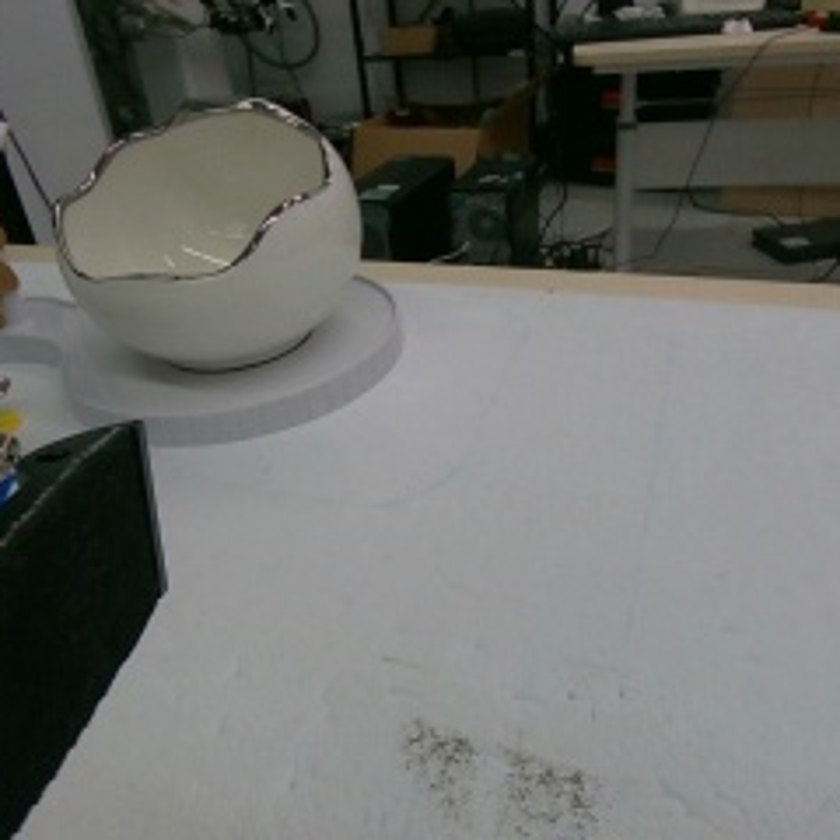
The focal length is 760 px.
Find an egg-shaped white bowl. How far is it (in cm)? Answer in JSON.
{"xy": [208, 239], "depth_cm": 38.9}
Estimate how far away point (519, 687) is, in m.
0.21
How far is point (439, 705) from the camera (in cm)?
20.3
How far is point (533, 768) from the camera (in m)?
0.18
